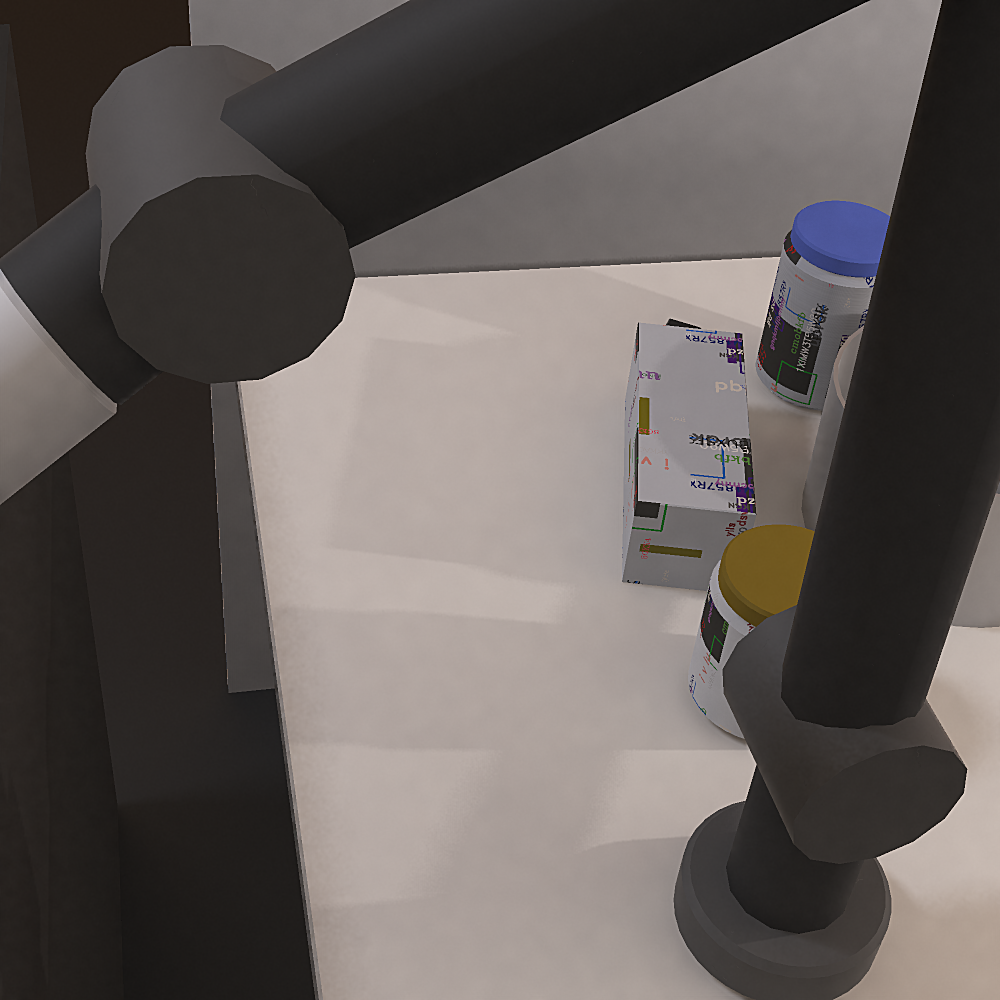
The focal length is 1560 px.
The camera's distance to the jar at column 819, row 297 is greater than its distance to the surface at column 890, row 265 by 21.9in.
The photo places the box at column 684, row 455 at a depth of 40.0in.
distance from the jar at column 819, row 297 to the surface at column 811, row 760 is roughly 19.8in
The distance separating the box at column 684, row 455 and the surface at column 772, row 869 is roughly 12.7in.
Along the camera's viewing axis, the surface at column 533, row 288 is 50.2in out.
